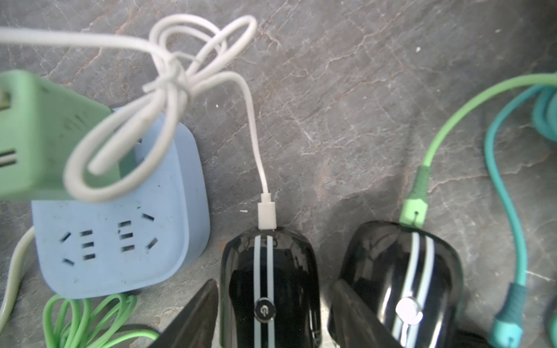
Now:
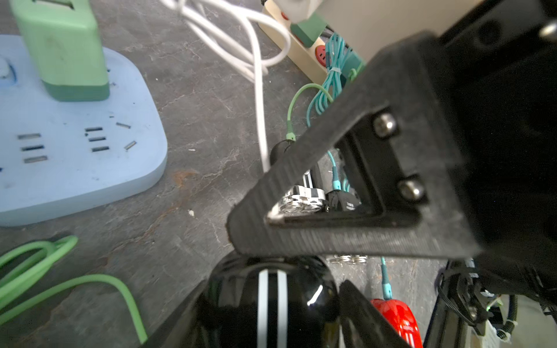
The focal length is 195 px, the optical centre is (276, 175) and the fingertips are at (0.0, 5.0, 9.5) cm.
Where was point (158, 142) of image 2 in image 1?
[177, 239]
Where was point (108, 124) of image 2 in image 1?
[135, 217]
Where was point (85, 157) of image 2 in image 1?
[117, 258]
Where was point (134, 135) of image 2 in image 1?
[156, 230]
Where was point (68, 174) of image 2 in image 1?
[106, 275]
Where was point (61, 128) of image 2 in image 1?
[103, 224]
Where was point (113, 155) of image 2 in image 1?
[136, 256]
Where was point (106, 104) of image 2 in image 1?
[135, 190]
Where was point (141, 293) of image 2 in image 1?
out of view
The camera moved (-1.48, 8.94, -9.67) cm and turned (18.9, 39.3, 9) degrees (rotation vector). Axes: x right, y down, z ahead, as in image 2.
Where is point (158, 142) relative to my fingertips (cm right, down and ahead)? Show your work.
Same point in image 1: (177, 239)
Lens distortion: small
Corrected for the turn = (177, 239) rotated by (-18.9, -39.3, -9) degrees = (-278, 589)
Parallax in y = 589 − 142 = 447 px
Pixels from centre = 589 − 175 = 414 px
Depth = (focal length × move down − pixels from centre × move ahead) / parallax = (195 × 8.94 − 414 × (-9.67)) / 447 = (1743.3 − (-4003.38)) / 447 = 5746.68 / 447 = 12.9 cm
Right of the camera ≈ -7.9 cm
Down from the camera ≈ -2.0 cm
From the fingertips = (right, down, depth) − fingertips = (-7.9, -2.0, 12.9) − (0.0, 5.0, 9.5) = (-7.9, -7.0, 3.4) cm
Between the fingers? no
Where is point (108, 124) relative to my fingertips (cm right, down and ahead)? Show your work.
Same point in image 1: (135, 217)
Lens distortion: small
Corrected for the turn = (135, 217) rotated by (-18.9, -39.3, -9) degrees = (-758, 719)
Parallax in x = -758 − 108 = -866 px
Pixels from centre = -758 − 276 = -1034 px
Depth = (focal length × move right − pixels from centre × move ahead) / parallax = (195 × (-1.48) − (-1034) × (-9.67)) / (-866) = (-288.6 − 9998.78) / (-866) = -10287.38 / (-866) = 11.9 cm
Right of the camera = (x − centre x) × depth / focal length = (108 − 276) × 11.9 / 195 = -10.3 cm
Down from the camera = (y − centre y) × depth / focal length = (124 − 175) × 11.9 / 195 = -3.1 cm
From the fingertips = (right, down, depth) − fingertips = (-10.3, -3.1, 11.9) − (0.0, 5.0, 9.5) = (-10.3, -8.1, 2.4) cm
Between the fingers? no
